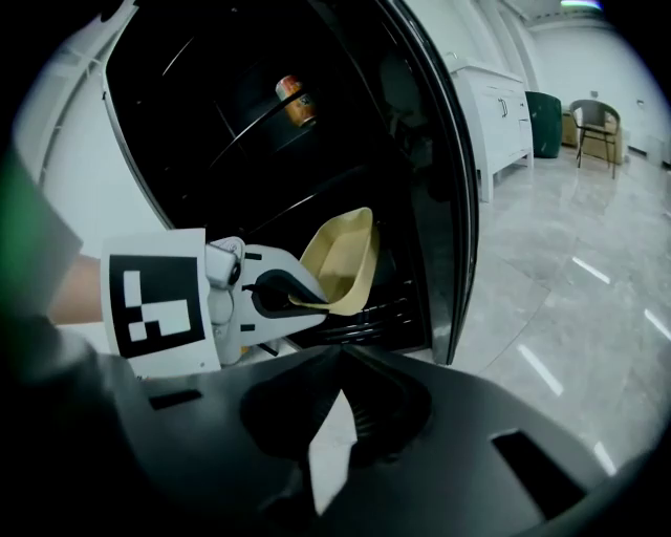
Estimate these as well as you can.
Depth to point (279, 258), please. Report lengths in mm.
151 mm
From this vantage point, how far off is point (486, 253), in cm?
49.9 cm
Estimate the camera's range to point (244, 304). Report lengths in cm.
12.5 cm
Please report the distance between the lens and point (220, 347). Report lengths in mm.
102 mm
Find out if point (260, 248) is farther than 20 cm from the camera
no
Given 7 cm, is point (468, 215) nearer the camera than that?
no
